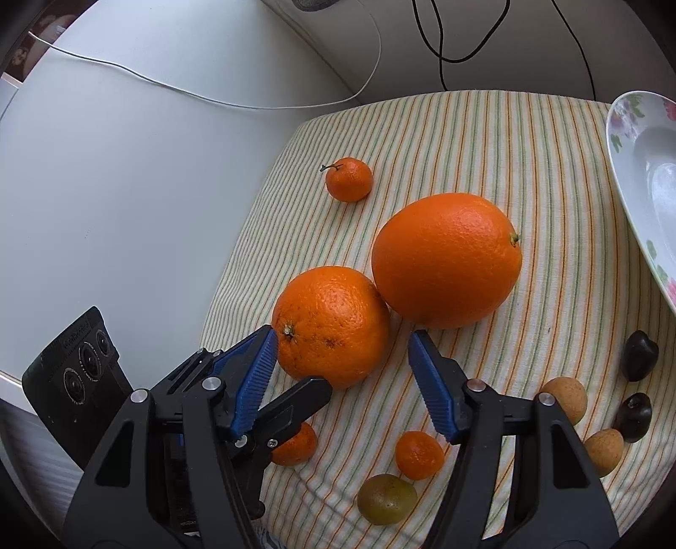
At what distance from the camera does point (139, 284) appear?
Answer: 229 millimeters
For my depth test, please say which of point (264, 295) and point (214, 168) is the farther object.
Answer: point (214, 168)
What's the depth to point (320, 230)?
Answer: 225 millimeters
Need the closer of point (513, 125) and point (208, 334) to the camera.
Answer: point (513, 125)
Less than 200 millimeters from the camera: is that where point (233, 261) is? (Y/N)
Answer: N
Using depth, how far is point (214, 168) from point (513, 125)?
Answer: 313 millimeters
